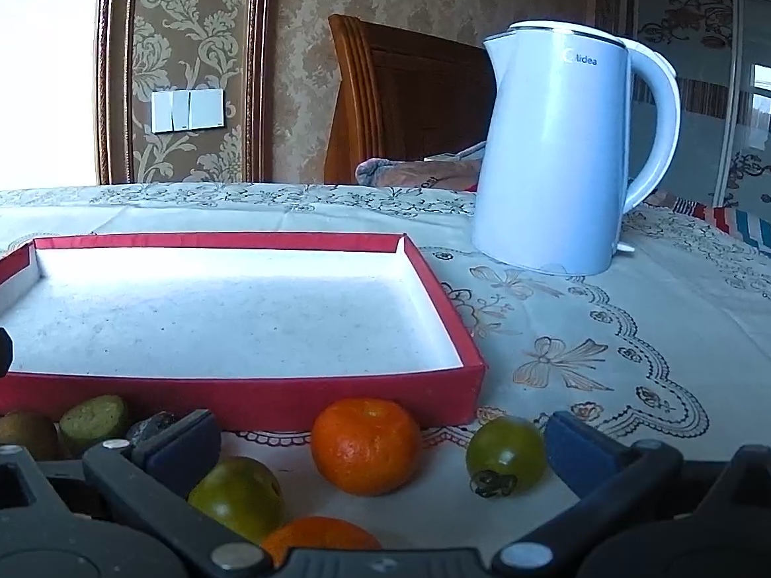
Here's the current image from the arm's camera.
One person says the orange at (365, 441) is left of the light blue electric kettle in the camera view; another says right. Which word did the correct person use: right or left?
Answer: Left
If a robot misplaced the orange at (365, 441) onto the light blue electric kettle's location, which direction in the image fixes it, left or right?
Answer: Left
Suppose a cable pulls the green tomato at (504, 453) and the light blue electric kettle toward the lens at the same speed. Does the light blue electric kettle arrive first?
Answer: No
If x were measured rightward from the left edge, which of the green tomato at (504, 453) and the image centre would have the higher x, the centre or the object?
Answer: The object
